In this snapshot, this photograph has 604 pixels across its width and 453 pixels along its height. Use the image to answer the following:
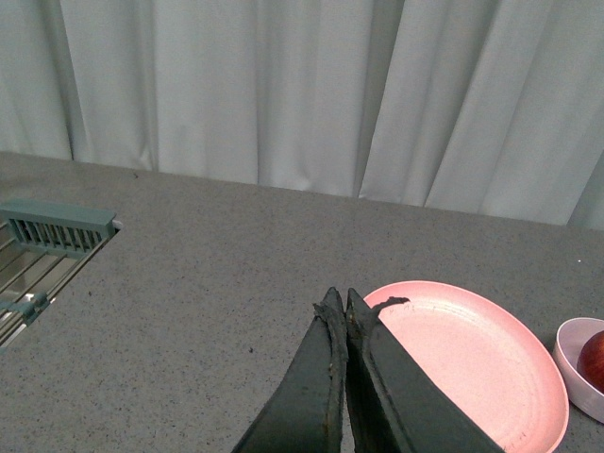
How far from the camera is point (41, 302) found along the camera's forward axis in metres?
0.48

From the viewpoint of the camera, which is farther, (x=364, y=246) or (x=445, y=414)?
(x=364, y=246)

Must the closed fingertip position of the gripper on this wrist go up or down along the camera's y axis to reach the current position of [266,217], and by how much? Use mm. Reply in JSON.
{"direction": "up", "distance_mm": 43}

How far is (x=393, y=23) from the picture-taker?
0.57 metres

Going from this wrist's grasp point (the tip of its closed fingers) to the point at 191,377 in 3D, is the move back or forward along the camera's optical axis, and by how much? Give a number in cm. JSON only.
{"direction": "forward", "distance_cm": 28.8}

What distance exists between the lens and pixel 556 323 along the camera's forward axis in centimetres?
49.1

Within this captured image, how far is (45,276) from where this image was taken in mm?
568

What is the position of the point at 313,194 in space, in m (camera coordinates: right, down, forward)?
(0.024, -0.072, 0.729)

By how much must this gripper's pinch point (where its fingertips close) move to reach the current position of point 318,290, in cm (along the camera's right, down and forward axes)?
(1.3, 6.0, 40.8)

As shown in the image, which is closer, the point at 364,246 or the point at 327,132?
the point at 364,246

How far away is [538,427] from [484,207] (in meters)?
0.44

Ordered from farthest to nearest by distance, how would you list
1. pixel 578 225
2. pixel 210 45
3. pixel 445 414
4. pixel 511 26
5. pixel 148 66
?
pixel 578 225, pixel 148 66, pixel 210 45, pixel 511 26, pixel 445 414

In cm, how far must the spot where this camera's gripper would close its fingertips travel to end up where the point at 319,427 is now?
4.6

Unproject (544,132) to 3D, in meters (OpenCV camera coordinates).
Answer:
(0.398, -0.163, 0.613)

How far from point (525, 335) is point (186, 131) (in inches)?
24.83

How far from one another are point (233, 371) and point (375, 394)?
1.184 feet

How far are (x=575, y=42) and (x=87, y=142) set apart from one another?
2.852 ft

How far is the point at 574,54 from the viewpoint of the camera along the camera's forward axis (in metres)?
0.55

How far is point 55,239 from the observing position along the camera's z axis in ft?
2.05

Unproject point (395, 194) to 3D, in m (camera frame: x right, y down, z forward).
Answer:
(0.180, -0.071, 0.717)

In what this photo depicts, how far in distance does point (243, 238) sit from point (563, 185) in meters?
0.57

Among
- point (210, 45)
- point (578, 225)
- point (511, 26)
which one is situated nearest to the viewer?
point (511, 26)

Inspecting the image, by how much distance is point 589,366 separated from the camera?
0.38 metres

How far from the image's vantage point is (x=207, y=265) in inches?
21.19

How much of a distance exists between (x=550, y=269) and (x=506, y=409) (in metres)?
0.30

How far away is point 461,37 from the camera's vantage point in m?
0.56

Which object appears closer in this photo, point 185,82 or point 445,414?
point 445,414
